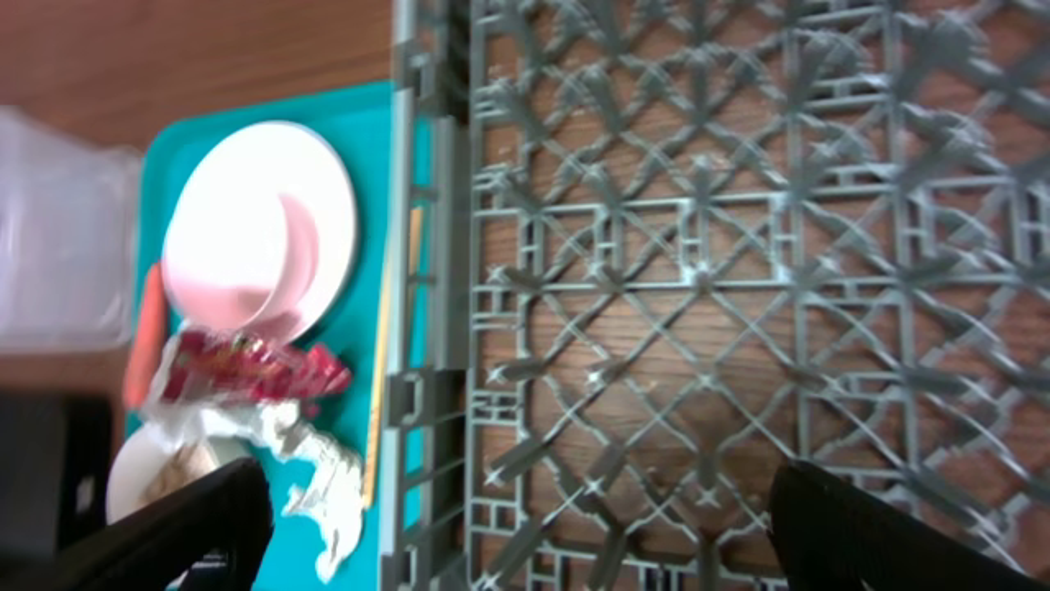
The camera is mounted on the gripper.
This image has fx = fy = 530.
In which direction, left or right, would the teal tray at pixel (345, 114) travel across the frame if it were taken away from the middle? left
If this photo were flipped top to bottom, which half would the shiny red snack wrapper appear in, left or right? left
